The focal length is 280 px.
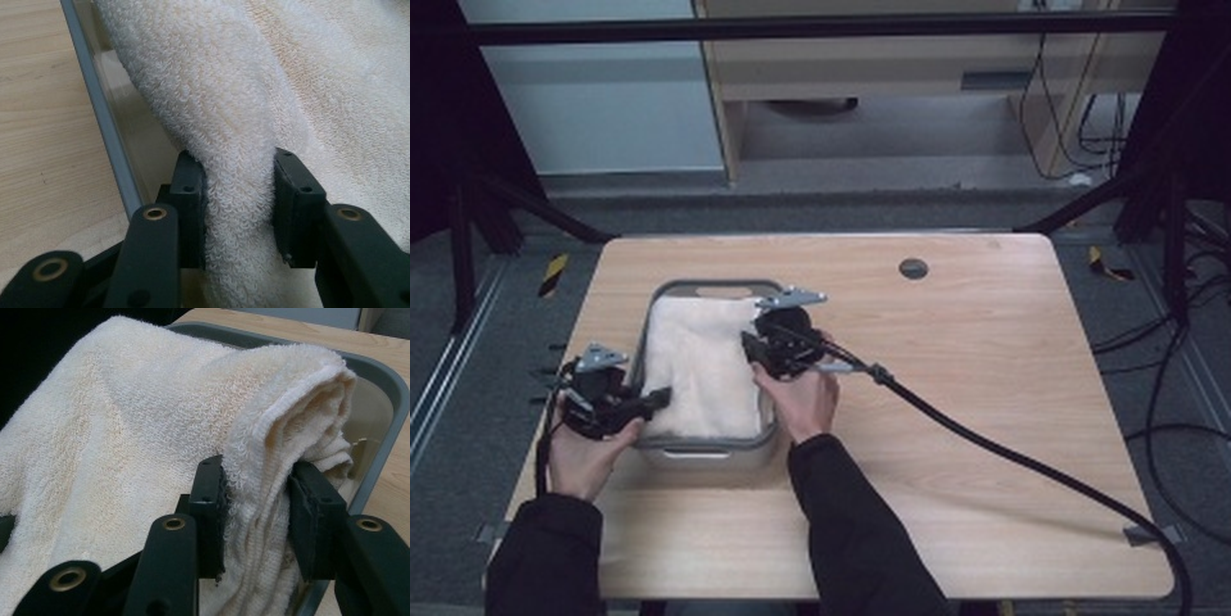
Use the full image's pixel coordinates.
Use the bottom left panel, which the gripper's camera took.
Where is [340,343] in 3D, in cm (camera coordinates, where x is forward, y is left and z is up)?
(31.3, -15.9, 14.0)

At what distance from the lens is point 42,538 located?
0.14 meters

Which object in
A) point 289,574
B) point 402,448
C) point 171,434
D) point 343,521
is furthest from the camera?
point 402,448

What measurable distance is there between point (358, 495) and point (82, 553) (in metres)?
0.12

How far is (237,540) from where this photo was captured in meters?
0.09

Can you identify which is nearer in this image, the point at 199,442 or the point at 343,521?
the point at 343,521

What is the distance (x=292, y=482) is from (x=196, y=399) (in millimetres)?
46

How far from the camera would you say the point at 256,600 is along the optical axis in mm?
95

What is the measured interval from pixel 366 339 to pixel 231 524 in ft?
1.07

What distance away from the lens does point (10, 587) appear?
0.438 ft

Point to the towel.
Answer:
(151, 417)

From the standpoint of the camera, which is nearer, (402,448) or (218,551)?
(218,551)

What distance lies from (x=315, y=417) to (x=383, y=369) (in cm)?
8.8

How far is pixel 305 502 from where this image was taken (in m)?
0.08

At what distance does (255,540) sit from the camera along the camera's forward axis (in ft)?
0.28

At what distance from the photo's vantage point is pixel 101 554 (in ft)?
0.40

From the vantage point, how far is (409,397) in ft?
0.42

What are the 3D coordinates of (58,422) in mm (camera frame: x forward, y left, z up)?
(152, 76, 20)
